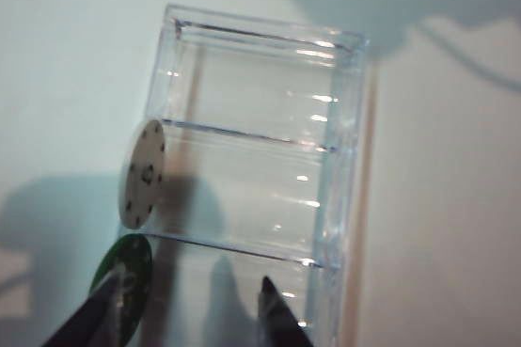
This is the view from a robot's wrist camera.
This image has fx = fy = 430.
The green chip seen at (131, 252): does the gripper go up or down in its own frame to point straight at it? Down.
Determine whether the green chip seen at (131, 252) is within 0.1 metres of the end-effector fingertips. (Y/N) Y.
